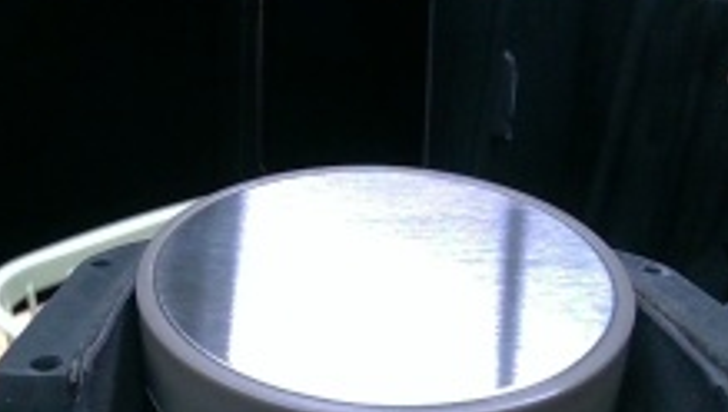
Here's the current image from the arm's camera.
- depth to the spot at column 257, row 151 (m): 1.71
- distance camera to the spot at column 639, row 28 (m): 2.01
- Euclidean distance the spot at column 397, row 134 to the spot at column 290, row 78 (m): 0.29
